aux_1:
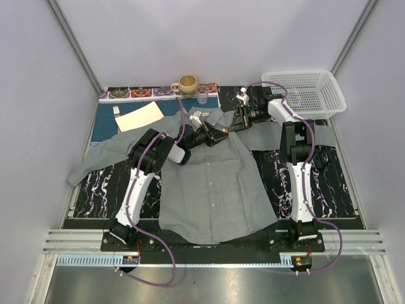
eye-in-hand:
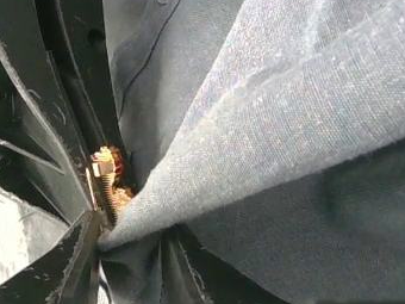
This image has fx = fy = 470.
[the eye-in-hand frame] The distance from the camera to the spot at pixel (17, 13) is 154mm.
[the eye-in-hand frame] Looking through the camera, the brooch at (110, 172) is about 155mm away.
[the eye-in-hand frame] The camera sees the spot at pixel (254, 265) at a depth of 140mm.
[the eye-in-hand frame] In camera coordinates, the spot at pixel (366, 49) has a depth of 90mm.
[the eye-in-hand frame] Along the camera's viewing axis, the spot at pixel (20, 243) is 342mm out.
